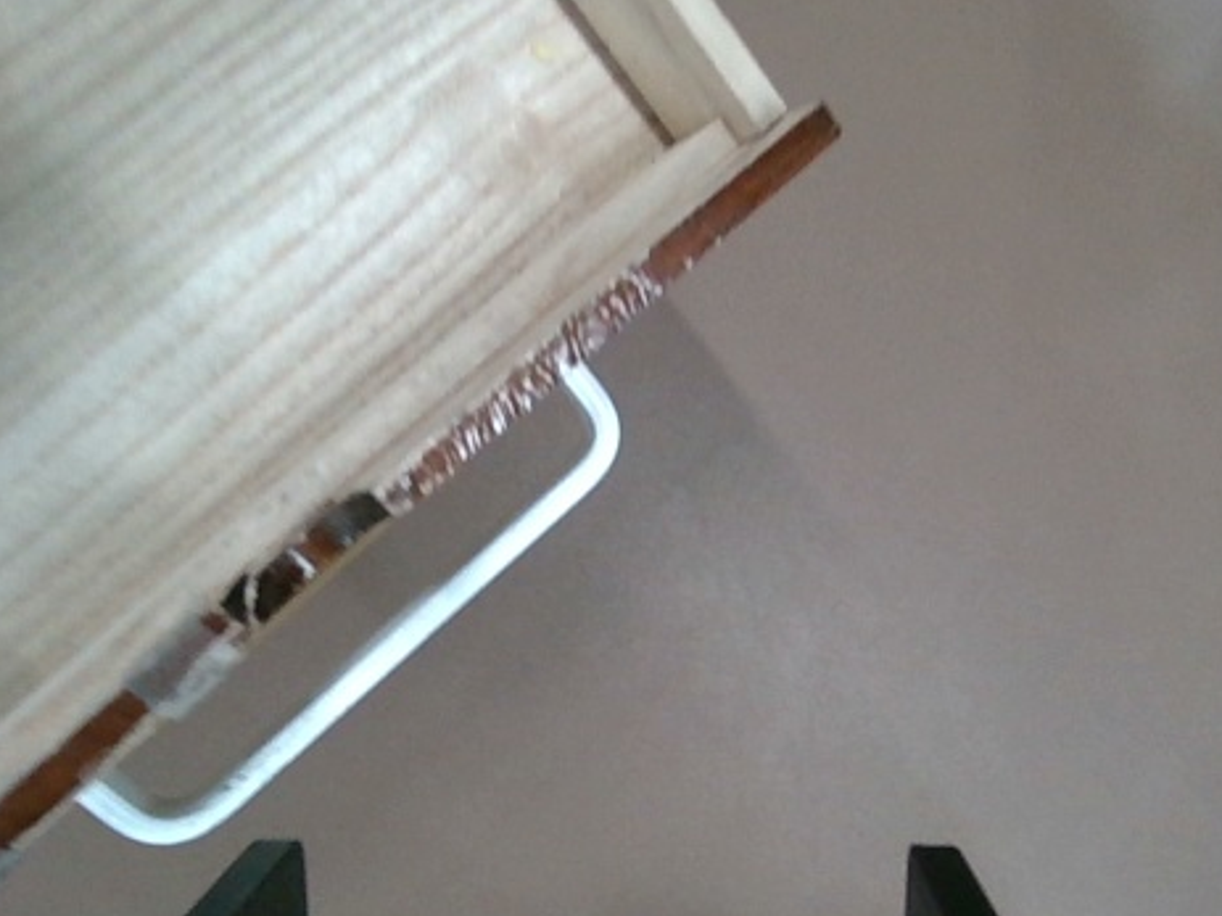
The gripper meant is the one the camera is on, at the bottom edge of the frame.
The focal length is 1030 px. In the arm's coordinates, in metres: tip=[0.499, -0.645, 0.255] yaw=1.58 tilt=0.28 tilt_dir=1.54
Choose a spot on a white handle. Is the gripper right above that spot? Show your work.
White handle: at (154, 819)
Going straight down, the gripper lands at: (467, 609)
Error right in the picture ≈ -0.090 m
Error up in the picture ≈ -0.021 m
Picture right, in the arm's axes = (cos(yaw), sin(yaw)) = (cos(1.58), sin(1.58)) = (-0.009, 1.000)
Picture up, in the arm's axes = (-sin(yaw), cos(yaw)) = (-1.000, -0.009)
Move = error right * picture right + error up * picture up = -0.090 * (-0.009, 1.000) + (-0.021) * (-1.000, -0.009) = (0.022, -0.090) m
Goal = tip + move = (0.499, -0.645) + (0.022, -0.090) = (0.521, -0.735) m
Distance to move = sqrt(0.022^2 + (-0.090)^2) = 0.093 m
Lined up (within 0.02 m)? 0.093 >= 0.02, so no
